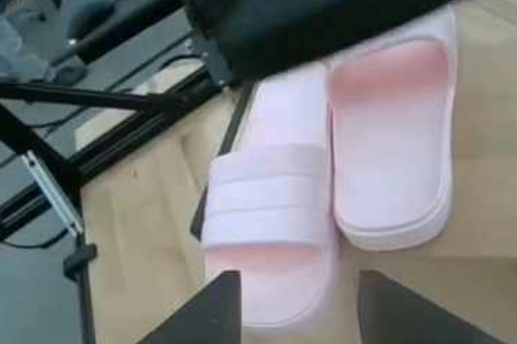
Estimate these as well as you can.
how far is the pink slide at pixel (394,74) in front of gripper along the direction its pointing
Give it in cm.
I'd say 25.7 cm.
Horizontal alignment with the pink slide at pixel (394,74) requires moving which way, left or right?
I'm going with right.
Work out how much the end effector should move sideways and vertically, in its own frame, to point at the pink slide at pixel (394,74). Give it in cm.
You'd move 8.7 cm right and 2.8 cm up.
